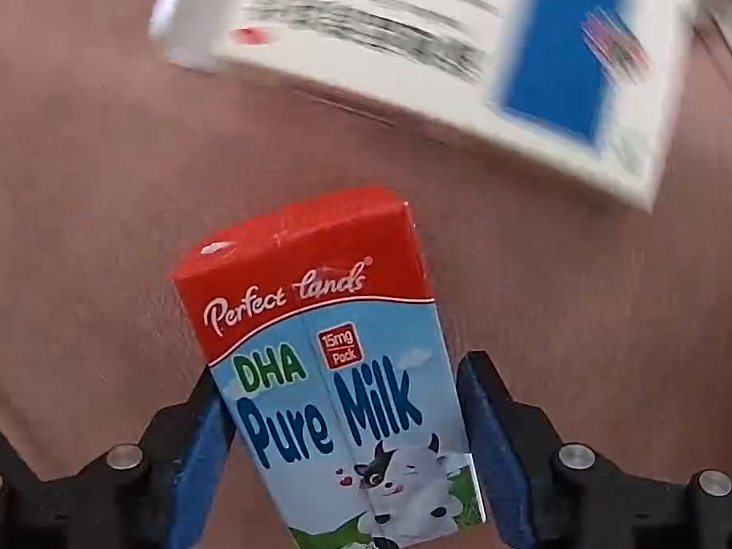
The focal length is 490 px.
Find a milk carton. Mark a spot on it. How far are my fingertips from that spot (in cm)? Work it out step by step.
Where the fingertips would meet: at (346, 360), depth ~ 13.1 cm
Milk carton: at (311, 309), depth ~ 9.5 cm
Forward = object depth - fingertip depth = 9.5 - 13.1 = -3.6 cm
Right of the fingertips ~ -0.7 cm
Down from the fingertips ~ -2.0 cm
Total distance = sqrt(forward**2 + right**2 + down**2) = sqrt((-3.6)**2 + (-0.7)**2 + (-2.0)**2) = 4.2 cm
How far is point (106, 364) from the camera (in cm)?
14.2
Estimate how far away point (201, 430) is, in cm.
8.6
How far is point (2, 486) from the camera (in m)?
0.06
